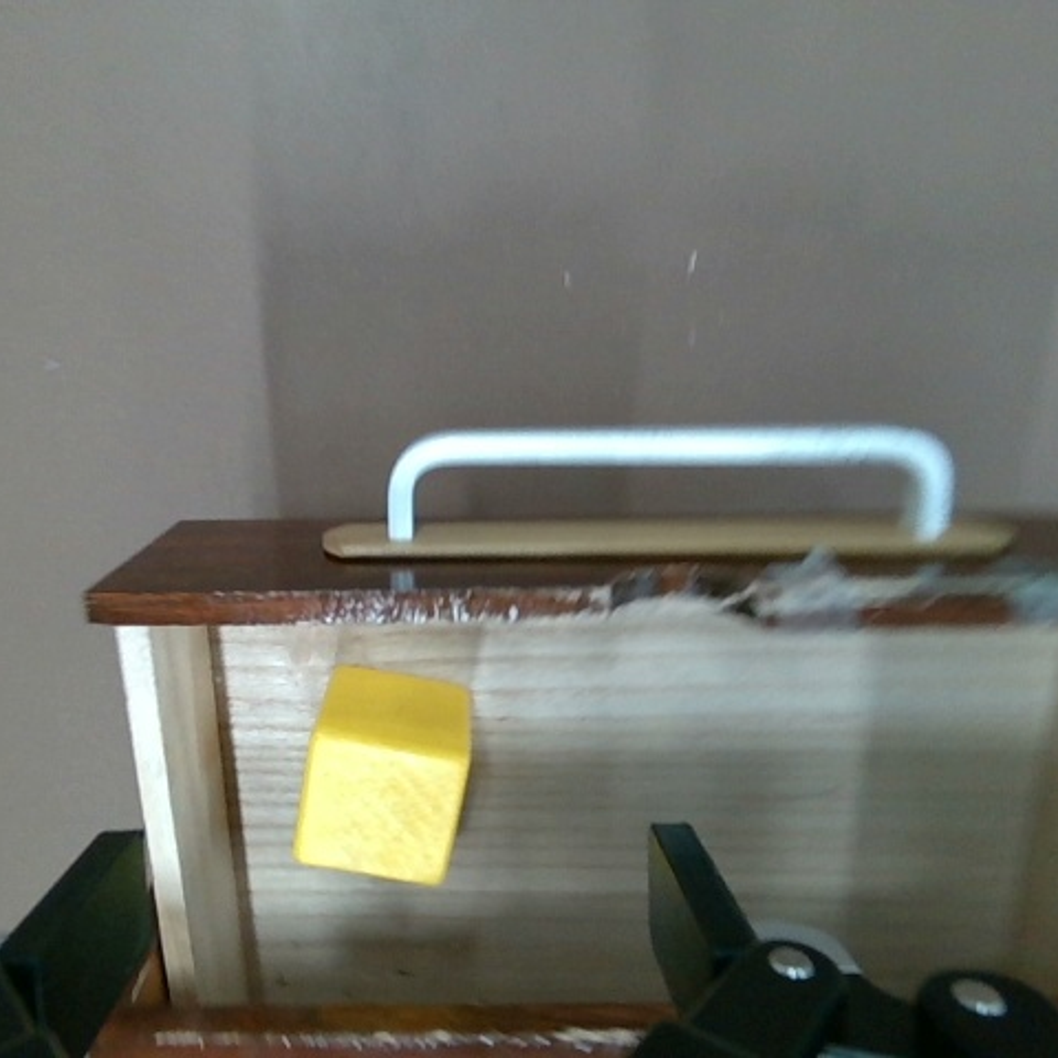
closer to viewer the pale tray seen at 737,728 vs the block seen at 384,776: block
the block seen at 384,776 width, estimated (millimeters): 49
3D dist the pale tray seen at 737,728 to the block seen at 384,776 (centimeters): 13.1
